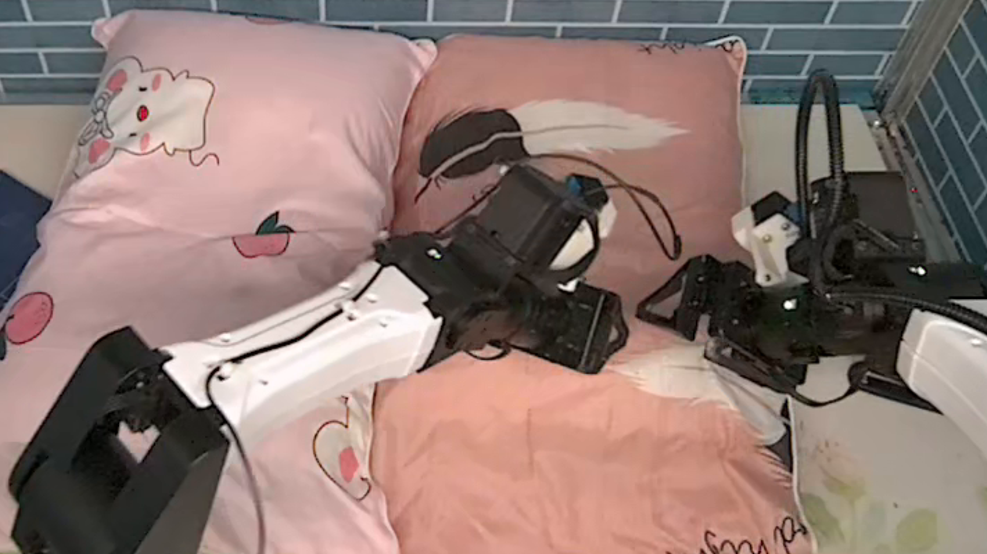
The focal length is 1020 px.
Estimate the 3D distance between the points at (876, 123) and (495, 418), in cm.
68.2
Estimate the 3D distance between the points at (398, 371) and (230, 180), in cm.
42.4
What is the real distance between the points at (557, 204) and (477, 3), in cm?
51.7
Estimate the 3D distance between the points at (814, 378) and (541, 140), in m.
0.36
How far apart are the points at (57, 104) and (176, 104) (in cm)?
27.5
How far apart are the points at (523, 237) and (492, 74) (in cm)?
49.5
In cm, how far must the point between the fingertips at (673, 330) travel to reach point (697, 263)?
9.9
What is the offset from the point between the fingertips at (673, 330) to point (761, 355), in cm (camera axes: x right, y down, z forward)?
4.0, 0.6, -9.6
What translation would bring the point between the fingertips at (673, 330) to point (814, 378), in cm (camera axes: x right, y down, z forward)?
13.1, 4.6, 2.1
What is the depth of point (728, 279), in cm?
78.4
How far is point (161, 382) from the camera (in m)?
0.53
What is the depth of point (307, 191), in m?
1.02
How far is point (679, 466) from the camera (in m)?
0.89
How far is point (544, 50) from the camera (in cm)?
118.2
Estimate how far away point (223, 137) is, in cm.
102.9
